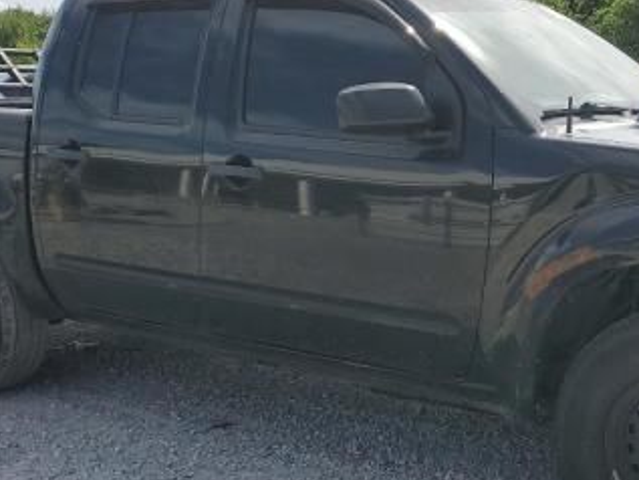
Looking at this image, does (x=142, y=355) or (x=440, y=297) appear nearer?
(x=440, y=297)

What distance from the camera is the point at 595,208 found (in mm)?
2950

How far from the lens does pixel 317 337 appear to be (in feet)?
11.9

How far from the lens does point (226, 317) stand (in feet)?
12.8

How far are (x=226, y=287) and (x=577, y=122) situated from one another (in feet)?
4.81

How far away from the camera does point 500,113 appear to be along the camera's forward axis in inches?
126

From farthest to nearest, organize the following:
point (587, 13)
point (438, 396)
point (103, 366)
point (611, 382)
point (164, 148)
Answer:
1. point (587, 13)
2. point (103, 366)
3. point (164, 148)
4. point (438, 396)
5. point (611, 382)

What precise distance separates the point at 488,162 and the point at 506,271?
353 millimetres

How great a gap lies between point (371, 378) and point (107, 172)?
1.44 m

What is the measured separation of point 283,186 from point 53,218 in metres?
1.27

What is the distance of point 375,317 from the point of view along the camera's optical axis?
11.3 feet

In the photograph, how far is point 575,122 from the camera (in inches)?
129

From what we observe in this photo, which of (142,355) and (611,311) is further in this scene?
(142,355)

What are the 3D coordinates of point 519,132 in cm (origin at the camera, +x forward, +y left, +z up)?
(314, -64, 35)

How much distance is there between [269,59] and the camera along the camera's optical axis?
3813 millimetres

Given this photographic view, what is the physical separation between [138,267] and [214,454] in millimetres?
818

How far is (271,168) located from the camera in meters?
3.67

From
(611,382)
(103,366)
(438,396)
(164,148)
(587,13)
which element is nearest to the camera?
(611,382)

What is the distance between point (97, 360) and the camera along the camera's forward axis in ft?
18.3

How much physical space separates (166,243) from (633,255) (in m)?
1.93

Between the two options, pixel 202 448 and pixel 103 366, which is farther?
pixel 103 366

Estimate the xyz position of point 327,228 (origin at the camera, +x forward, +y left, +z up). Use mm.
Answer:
(3519, -30, 39)

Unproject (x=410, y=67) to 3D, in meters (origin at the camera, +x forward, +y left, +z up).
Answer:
(3.41, -0.31, 0.59)
